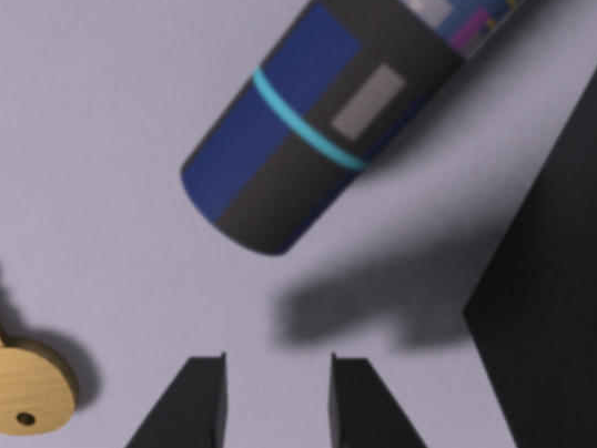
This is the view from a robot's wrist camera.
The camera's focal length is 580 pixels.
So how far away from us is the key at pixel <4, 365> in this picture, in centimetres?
11.4 cm.

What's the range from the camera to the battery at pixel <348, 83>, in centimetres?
7.0 cm.

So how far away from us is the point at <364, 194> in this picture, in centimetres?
10.0 cm.

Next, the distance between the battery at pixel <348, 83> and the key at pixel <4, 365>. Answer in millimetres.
89 mm.

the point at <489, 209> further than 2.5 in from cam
Yep.

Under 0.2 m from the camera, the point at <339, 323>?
Yep.

